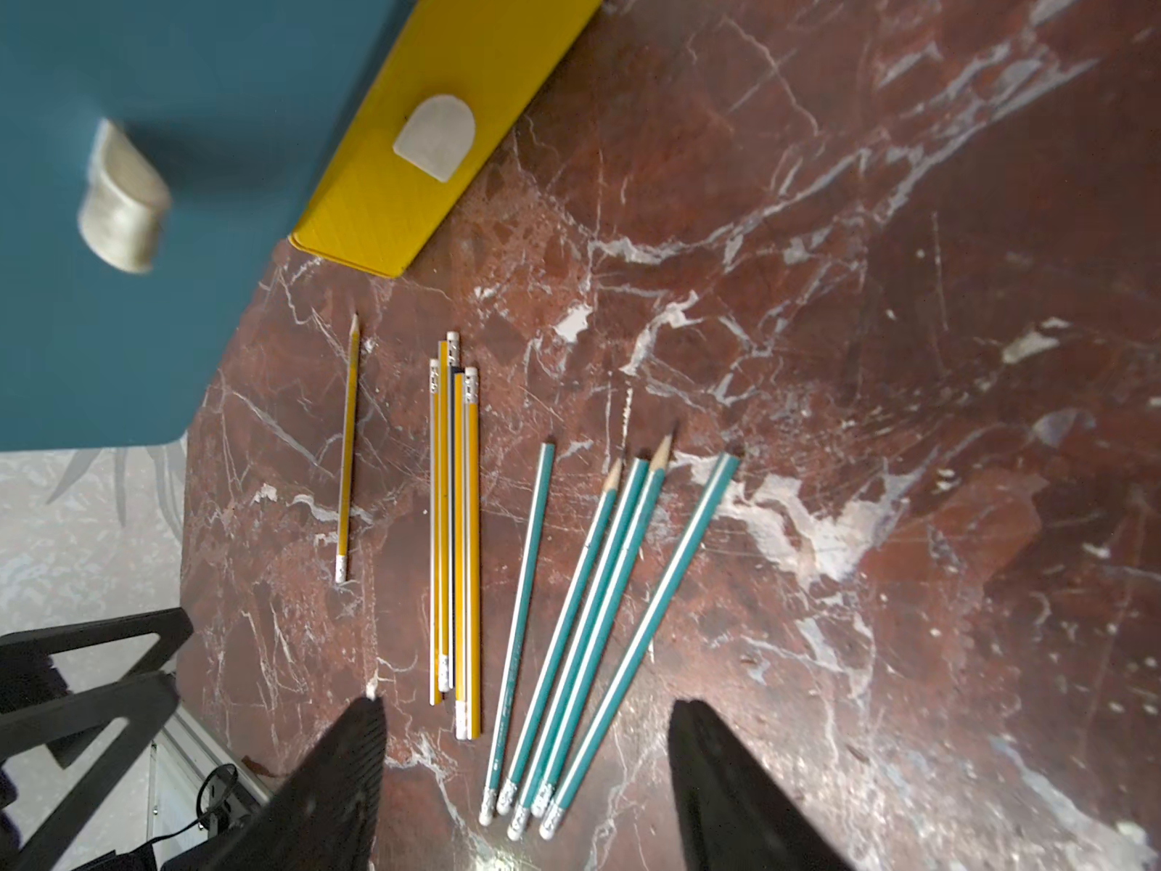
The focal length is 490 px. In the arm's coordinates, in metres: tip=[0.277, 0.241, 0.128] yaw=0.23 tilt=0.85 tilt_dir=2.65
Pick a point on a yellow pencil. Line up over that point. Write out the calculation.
Yellow pencil: at (355, 337)
Where the gripper would land: (734, 596)
Gap right in the picture ≈ -0.261 m
Gap up in the picture ≈ 0.132 m
Picture right, in the arm's axes = (cos(yaw), sin(yaw)) = (cos(0.23), sin(0.23)) = (0.974, 0.228)
Picture up, in the arm's axes = (-sin(yaw), cos(yaw)) = (-0.228, 0.974)
Move = gap right * picture right + gap up * picture up = -0.261 * (0.974, 0.228) + 0.132 * (-0.228, 0.974) = (-0.284, 0.069) m
New position = tip + move = (0.277, 0.241) + (-0.284, 0.069) = (-0.007, 0.310) m
Length of the move = sqrt((-0.284)^2 + 0.069^2) = 0.292 m
Already lined up (within 0.02 m)? 0.292 >= 0.02, so no
